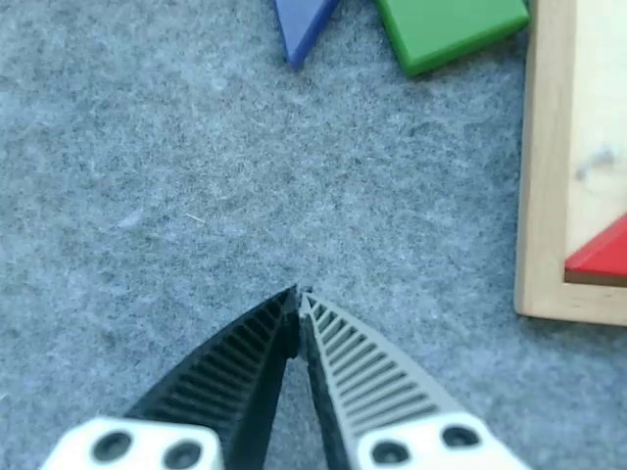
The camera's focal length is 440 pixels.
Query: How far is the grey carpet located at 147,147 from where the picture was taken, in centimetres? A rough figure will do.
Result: I'd say 14 cm.
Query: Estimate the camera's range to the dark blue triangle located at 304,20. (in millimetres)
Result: It's roughly 130 mm from the lens.
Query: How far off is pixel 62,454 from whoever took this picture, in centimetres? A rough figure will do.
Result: The depth is 7 cm.
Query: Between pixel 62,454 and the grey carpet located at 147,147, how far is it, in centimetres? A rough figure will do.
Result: ~10 cm
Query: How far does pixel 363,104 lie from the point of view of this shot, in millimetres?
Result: Its depth is about 133 mm.
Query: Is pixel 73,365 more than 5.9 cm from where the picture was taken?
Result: Yes.
